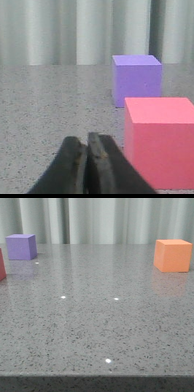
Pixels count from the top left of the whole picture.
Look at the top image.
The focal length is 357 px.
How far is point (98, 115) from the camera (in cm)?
46.1
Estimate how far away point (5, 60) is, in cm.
74.4
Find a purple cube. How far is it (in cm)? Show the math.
Pixel: (136, 80)
Edges: (112, 81), (162, 81)
Span in the image = 162 - 112 = 50 px
Actual span ≈ 6.6 cm
Distance from the camera = focal length * actual span / span in the image = 357 * 6.6 / 50 = 47.1 cm
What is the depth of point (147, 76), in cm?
47.8
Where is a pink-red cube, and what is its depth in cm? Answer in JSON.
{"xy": [165, 143], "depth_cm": 29.2}
